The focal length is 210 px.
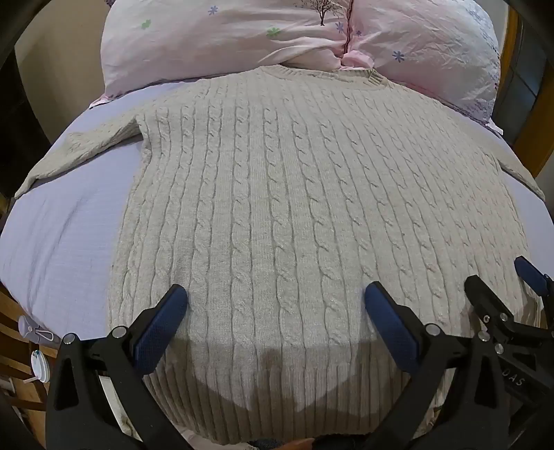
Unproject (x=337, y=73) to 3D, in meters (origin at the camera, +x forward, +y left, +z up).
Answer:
(0.299, -0.111, 0.277)

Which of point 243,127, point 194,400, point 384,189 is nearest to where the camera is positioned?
point 194,400

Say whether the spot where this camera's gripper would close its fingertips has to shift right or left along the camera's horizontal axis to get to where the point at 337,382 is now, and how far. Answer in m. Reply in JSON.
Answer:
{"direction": "right", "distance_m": 0.032}

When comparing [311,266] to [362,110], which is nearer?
[311,266]

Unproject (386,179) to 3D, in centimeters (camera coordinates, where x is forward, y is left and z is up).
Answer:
(15.8, -9.2, 4.0)

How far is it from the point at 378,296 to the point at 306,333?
4.1 centimetres

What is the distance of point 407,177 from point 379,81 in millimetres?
259

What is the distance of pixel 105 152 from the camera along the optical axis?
19.4cm

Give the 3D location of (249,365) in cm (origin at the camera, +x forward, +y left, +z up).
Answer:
(9.1, 1.3, -6.8)

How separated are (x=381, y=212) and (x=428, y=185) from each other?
0.072m

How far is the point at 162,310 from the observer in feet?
0.271

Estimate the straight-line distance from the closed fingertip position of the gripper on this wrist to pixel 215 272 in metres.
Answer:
0.038

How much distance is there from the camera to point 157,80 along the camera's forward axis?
11.48 inches

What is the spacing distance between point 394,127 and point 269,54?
0.798 ft

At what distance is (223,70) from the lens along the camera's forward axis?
0.966ft

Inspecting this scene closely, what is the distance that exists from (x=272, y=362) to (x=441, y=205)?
0.177m

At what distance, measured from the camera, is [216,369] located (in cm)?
8.8

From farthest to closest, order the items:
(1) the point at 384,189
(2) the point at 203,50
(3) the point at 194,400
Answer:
(2) the point at 203,50
(1) the point at 384,189
(3) the point at 194,400

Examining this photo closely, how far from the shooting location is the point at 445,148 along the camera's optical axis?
193 millimetres

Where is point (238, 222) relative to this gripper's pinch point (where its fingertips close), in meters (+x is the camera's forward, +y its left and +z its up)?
(0.003, 0.023, 0.039)

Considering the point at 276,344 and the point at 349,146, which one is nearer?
the point at 276,344

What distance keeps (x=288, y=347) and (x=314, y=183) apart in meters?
0.110

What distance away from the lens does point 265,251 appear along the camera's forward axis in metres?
0.123

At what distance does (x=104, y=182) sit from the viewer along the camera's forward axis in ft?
0.537

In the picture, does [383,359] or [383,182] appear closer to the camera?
[383,359]

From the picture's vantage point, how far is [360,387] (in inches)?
3.24

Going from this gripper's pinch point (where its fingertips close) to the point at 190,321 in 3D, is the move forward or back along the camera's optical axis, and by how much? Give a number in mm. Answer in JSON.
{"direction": "back", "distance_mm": 29}
